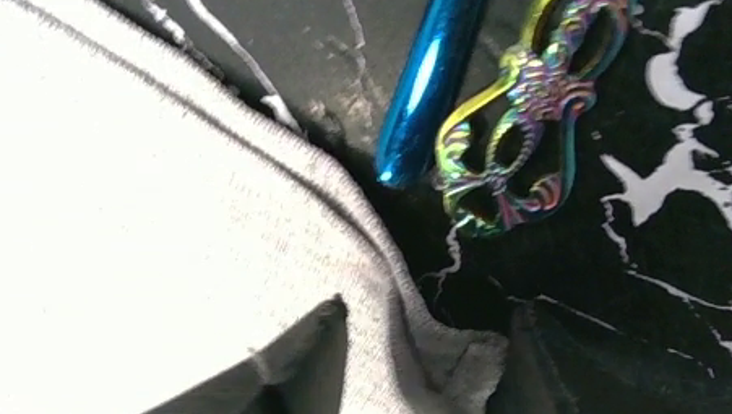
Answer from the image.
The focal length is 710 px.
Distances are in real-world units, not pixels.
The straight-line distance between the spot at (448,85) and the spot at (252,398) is 6.3 centimetres.
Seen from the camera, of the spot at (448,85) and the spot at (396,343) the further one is the spot at (396,343).
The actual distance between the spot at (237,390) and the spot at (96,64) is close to 10.0 centimetres.
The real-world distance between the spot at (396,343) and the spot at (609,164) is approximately 7.2 centimetres.
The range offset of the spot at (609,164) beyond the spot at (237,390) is 2.2 centimetres.
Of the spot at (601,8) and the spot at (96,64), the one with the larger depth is the spot at (96,64).
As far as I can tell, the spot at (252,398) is 9.2 centimetres from the camera.
